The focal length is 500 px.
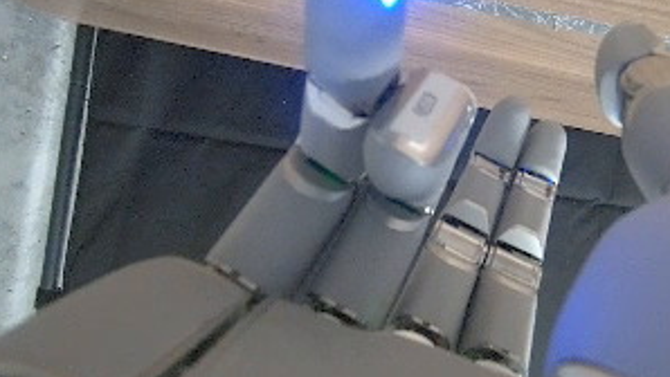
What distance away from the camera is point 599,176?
54.3 cm

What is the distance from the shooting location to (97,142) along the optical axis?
0.70 meters

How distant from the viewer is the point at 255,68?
65.1 centimetres

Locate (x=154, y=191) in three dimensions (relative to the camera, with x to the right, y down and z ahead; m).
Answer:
(-0.214, 0.006, 0.690)

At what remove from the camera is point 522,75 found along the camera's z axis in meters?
0.43

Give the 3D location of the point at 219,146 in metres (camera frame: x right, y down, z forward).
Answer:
(-0.133, -0.046, 0.667)

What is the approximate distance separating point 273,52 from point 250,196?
175 millimetres

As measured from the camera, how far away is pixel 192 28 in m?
0.55

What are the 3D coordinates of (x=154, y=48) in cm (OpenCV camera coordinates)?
(-20.9, -15.6, 68.4)

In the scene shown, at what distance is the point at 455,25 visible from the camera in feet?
1.20

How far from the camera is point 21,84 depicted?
0.66 metres

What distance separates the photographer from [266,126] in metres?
0.65

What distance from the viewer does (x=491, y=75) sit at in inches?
17.72

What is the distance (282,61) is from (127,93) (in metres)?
0.22

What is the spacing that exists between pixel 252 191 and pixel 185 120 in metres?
0.12
